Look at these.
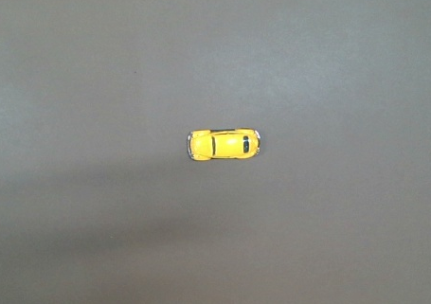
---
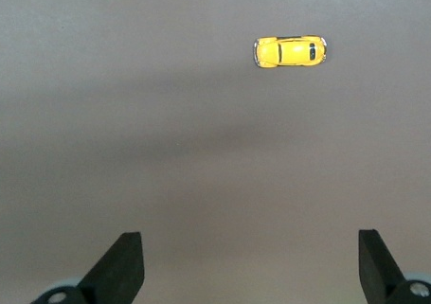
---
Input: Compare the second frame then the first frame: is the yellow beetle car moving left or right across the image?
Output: left
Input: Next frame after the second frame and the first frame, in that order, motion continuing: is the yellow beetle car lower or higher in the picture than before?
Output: lower
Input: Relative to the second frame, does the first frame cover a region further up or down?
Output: up
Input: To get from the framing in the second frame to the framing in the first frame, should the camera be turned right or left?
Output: right
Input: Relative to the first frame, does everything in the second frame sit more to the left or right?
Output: right
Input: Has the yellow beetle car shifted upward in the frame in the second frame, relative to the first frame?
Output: yes
